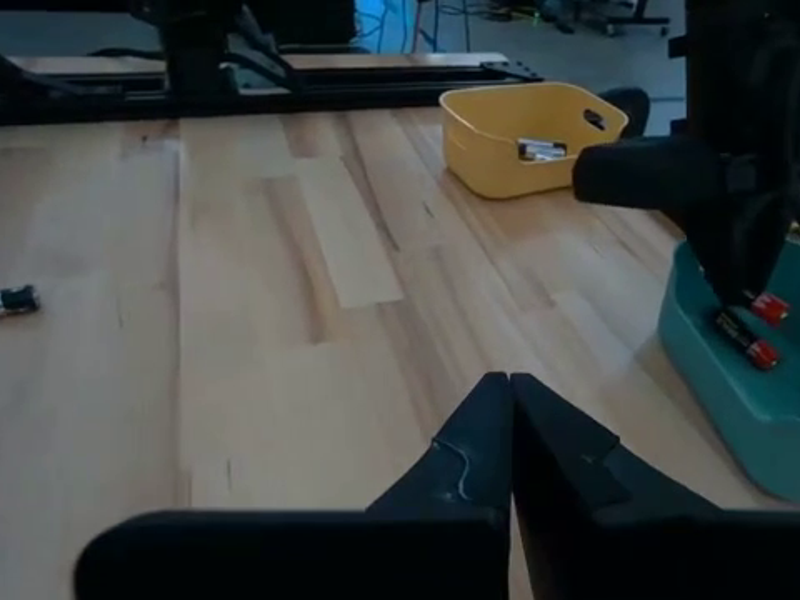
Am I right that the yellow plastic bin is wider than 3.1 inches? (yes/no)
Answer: yes
